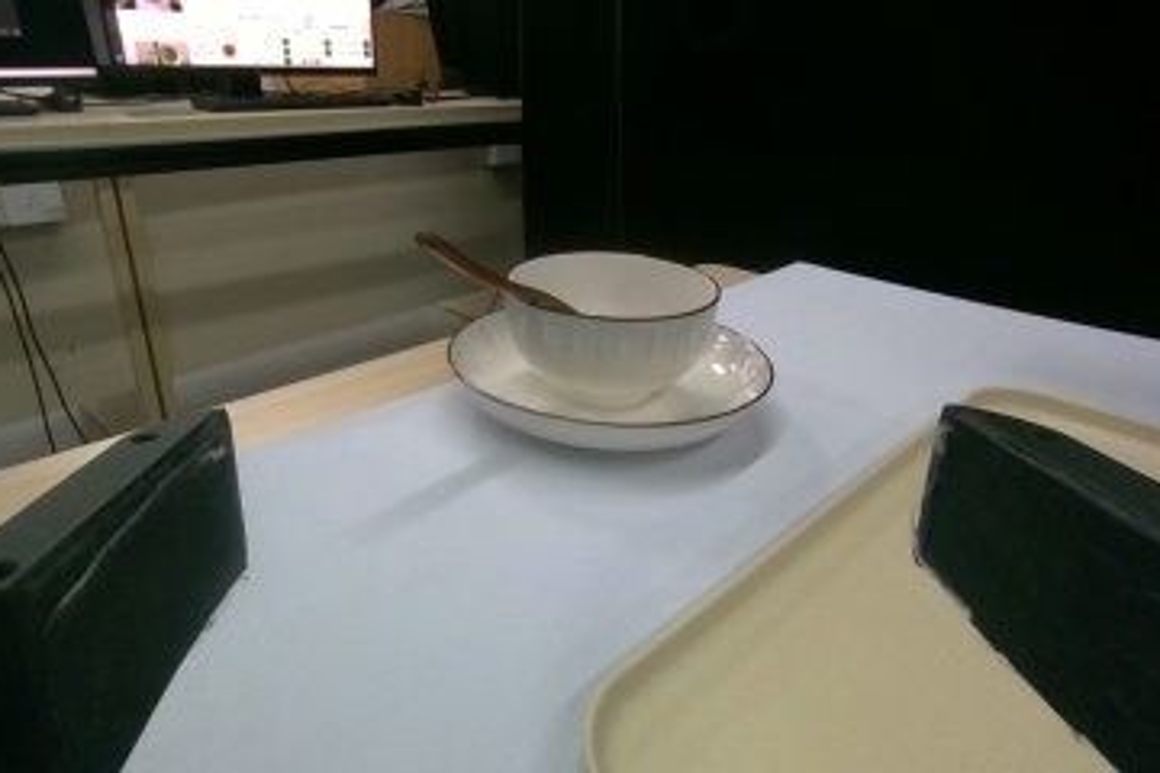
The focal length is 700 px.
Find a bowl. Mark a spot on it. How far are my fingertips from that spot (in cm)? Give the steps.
Where the fingertips would meet: pixel (569, 433), depth ≈ 11.4 cm
Bowl: pixel (610, 352), depth ≈ 33.7 cm
Ahead = object depth − fingertip depth = 33.7 − 11.4 = 22.3 cm
Right of the fingertips ≈ 3.9 cm
Down from the fingertips ≈ -2.4 cm
Total distance = √(ahead² + right² + down²) = √(22.3² + 3.9² + (-2.4)²) = 22.8 cm
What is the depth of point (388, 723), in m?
0.211
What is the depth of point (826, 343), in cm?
50.8
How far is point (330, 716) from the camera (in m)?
0.212
